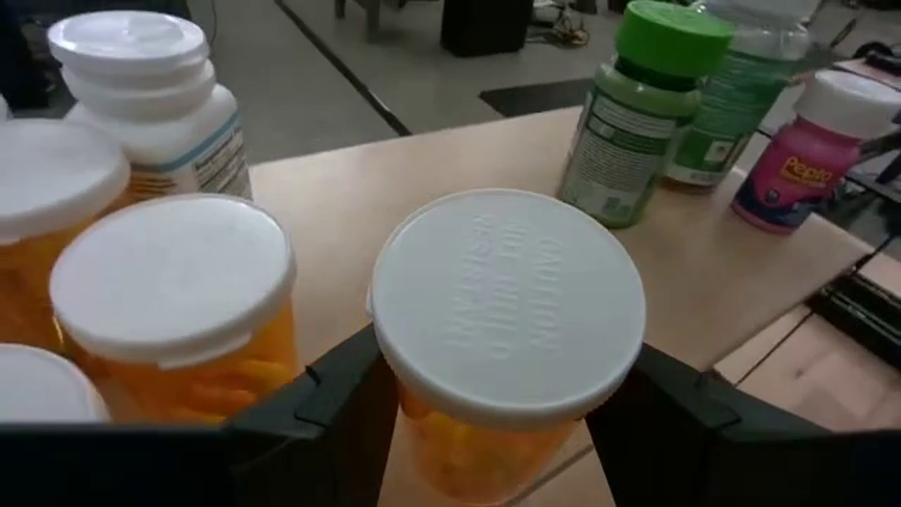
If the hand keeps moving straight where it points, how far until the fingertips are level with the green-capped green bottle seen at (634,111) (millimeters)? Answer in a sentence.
The axial distance from the jaws to the green-capped green bottle seen at (634,111) is 108 millimeters.

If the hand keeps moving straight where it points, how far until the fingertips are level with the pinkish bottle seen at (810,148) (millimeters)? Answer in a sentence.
The axial distance from the jaws to the pinkish bottle seen at (810,148) is 133 millimeters.

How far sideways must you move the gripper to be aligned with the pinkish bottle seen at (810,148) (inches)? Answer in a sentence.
The lateral shift required before the jaws line up with the pinkish bottle seen at (810,148) is 6.6 inches right.

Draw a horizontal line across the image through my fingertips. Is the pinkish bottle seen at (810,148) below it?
No.

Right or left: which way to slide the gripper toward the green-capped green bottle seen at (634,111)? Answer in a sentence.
With respect to the fingers, the green-capped green bottle seen at (634,111) is located on the right.

